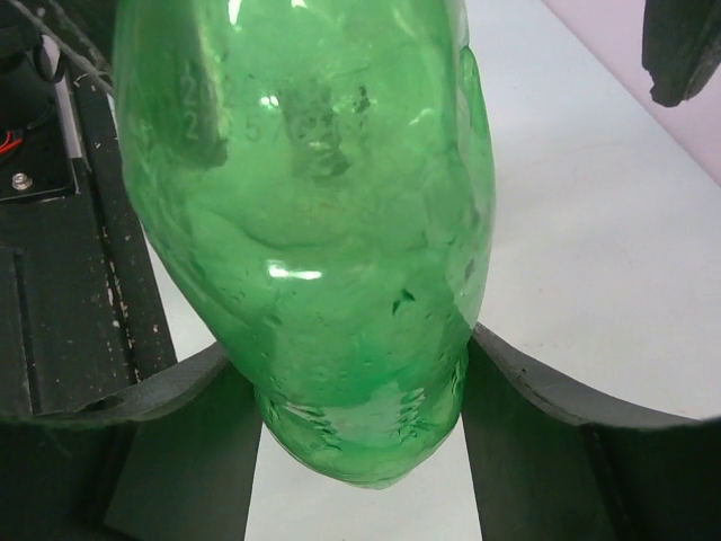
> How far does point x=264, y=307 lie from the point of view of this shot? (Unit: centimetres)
~7 cm.
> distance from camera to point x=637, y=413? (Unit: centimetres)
~7 cm.
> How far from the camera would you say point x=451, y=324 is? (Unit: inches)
~3 in.
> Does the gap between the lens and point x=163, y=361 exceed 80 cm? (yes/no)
No.
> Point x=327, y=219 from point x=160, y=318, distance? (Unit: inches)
~13 in.
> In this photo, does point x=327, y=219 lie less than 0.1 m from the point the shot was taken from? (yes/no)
Yes.
